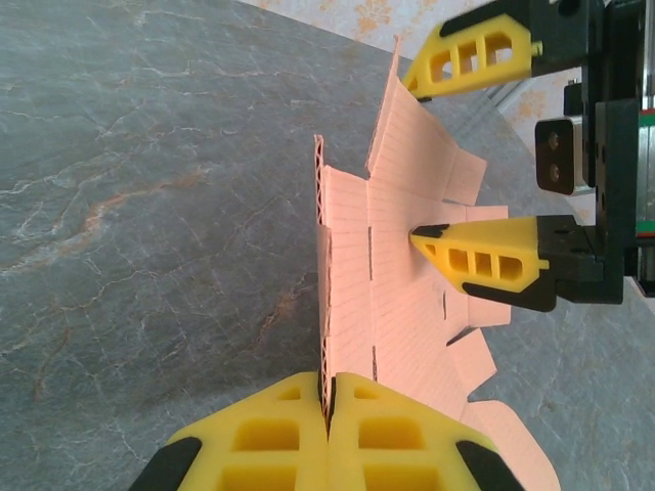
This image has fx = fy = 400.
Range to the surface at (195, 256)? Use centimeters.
roughly 22.9 centimeters
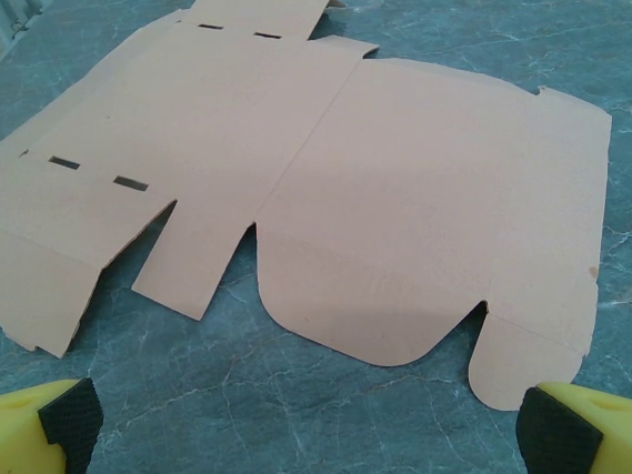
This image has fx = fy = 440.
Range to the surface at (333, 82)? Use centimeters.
roughly 25.7 centimeters
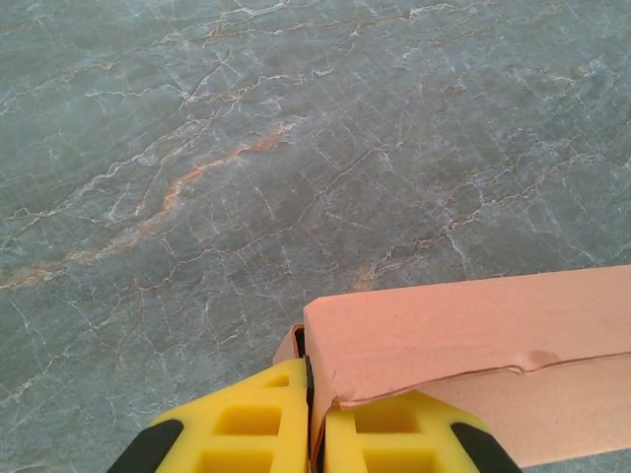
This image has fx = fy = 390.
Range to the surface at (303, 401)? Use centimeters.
roughly 7.0 centimeters
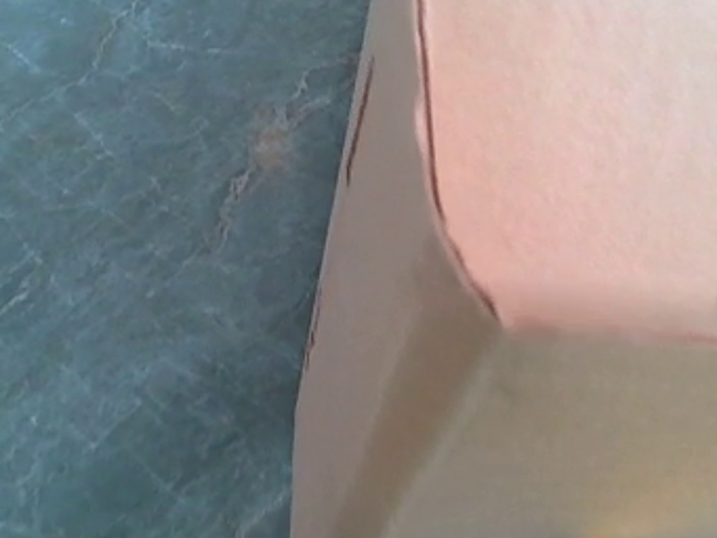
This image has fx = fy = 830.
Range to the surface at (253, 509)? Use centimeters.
roughly 15.4 centimeters
